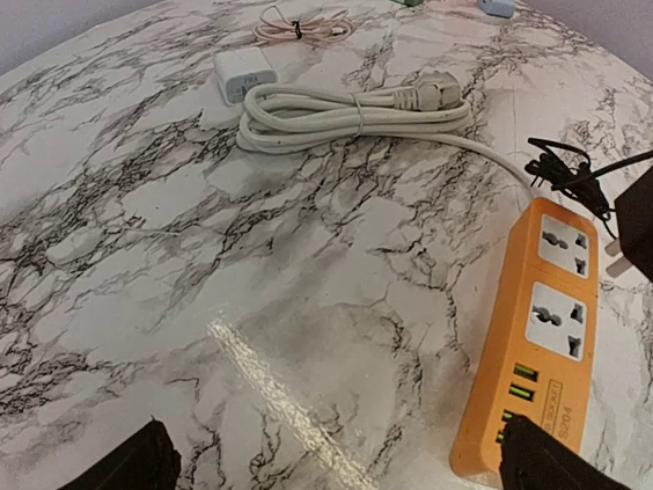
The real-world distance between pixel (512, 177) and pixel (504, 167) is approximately 11 mm.
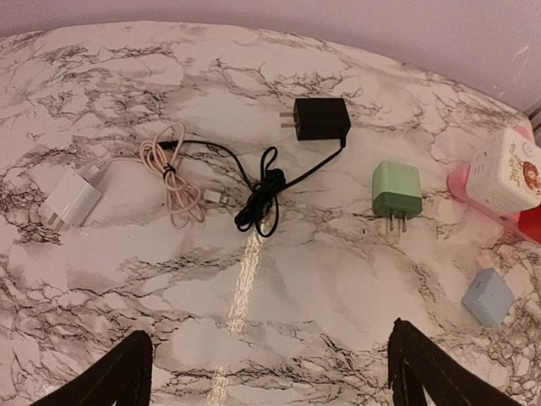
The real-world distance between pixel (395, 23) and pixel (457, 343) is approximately 365 mm.
